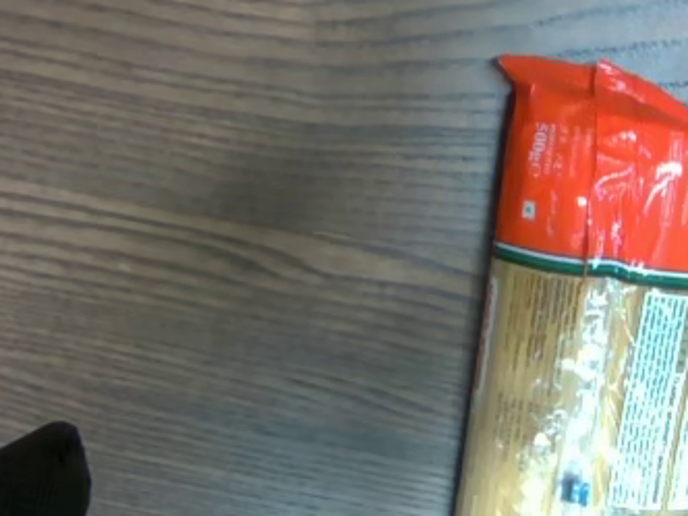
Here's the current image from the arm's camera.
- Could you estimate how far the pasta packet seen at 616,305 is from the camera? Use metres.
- 0.202 metres
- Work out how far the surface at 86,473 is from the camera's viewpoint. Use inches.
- 4.1 inches
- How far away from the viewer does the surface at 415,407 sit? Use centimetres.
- 25.6 centimetres
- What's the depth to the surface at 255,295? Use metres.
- 0.258 metres
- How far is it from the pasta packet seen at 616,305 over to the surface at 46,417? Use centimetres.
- 21.8 centimetres
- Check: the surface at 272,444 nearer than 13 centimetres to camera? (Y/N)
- N
